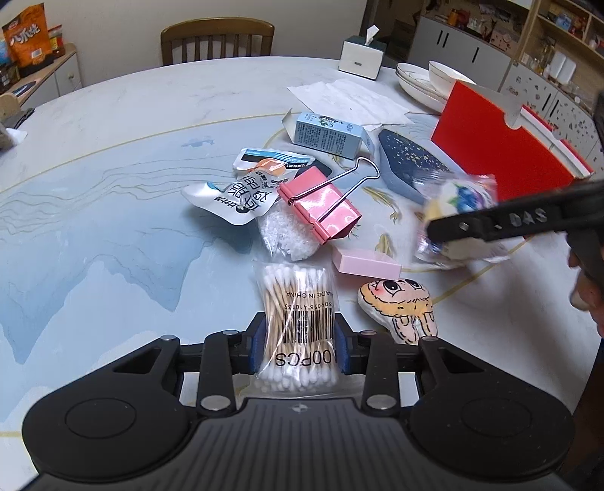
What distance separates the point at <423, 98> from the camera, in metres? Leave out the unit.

0.435

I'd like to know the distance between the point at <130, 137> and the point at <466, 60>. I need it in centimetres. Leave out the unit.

242.0

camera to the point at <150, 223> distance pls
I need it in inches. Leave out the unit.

8.2

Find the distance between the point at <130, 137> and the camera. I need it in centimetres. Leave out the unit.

28.0

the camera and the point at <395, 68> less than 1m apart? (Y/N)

N

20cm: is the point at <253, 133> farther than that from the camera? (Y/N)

Y

